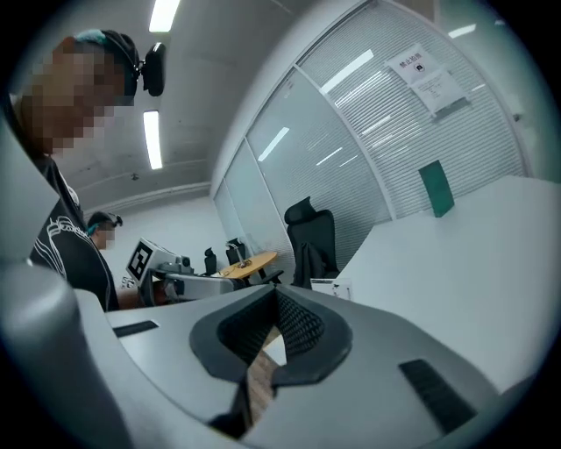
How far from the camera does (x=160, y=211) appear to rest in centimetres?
270.9

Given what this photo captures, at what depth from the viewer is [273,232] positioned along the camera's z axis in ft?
5.876

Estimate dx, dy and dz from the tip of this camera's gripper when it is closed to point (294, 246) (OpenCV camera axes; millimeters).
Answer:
(155, 186, 1113)

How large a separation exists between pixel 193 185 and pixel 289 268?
2.999 metres

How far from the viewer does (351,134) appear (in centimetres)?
78.9

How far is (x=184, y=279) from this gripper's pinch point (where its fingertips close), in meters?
0.131

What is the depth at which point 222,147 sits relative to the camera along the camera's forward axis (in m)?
2.230

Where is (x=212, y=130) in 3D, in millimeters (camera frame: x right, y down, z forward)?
(-1442, -1979, 2358)

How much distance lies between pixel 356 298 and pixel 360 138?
0.971 metres

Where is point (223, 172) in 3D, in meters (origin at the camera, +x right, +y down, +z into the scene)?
(-1.085, -0.967, 2.408)

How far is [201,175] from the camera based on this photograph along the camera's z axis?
3331 millimetres

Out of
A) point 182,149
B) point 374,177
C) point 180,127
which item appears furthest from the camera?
point 182,149

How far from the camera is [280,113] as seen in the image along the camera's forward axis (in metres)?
1.154

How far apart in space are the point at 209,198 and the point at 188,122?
2.004 metres

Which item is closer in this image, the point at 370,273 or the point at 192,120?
the point at 370,273

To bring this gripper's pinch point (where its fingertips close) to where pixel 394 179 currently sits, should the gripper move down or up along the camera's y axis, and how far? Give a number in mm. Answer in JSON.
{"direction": "up", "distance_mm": 324}

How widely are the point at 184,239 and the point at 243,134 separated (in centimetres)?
275.0

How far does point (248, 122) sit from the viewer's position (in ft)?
4.967

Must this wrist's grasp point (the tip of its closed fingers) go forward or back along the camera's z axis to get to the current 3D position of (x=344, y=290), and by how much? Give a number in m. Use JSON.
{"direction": "forward", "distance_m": 0.103}

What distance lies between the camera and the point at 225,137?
80.28 inches

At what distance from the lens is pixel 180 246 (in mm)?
2740

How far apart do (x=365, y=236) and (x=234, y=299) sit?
43.53 inches

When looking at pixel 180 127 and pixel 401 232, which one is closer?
pixel 401 232

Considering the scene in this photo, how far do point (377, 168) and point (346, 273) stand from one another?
2.411ft

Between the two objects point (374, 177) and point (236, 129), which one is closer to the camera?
point (374, 177)

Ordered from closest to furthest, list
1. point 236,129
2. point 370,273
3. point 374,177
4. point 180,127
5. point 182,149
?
1. point 370,273
2. point 374,177
3. point 236,129
4. point 180,127
5. point 182,149

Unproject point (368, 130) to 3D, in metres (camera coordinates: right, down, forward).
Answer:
(0.606, -0.618, 0.689)
